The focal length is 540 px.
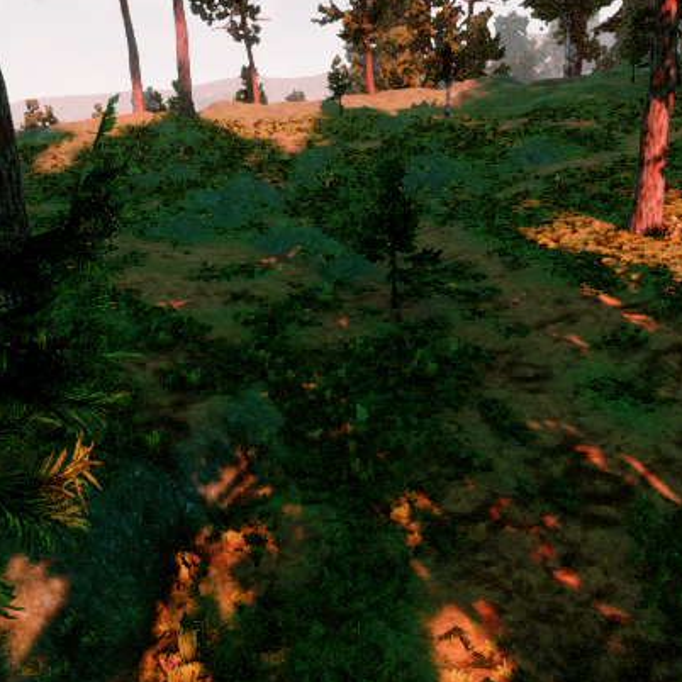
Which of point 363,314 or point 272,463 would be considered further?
point 363,314

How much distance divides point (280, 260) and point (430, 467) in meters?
10.1

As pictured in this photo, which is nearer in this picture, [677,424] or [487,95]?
[677,424]

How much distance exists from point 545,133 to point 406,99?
819 inches

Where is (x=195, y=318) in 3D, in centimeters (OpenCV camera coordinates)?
(-346, -58, 1246)

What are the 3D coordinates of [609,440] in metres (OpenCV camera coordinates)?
(3.94, 1.40, 8.99)

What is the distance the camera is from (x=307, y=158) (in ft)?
80.9

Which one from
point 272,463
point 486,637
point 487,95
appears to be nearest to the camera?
point 486,637

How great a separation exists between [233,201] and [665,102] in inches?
534

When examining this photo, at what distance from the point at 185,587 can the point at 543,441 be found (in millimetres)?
5611

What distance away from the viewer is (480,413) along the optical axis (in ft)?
30.9

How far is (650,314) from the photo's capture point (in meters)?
12.6

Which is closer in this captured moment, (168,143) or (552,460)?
(552,460)

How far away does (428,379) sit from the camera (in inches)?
407

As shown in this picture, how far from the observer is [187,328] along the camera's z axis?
11.5 meters

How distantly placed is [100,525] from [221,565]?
4.98ft

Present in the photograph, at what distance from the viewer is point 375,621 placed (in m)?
6.03

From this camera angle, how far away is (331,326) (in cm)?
1275

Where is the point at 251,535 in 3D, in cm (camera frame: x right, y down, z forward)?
(-118, 242, 711)

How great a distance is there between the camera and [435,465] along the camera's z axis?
8.14m

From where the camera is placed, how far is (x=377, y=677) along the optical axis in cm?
553

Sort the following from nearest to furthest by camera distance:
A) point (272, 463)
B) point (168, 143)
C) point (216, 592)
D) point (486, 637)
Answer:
1. point (486, 637)
2. point (216, 592)
3. point (272, 463)
4. point (168, 143)

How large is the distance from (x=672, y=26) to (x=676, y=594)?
1356 cm
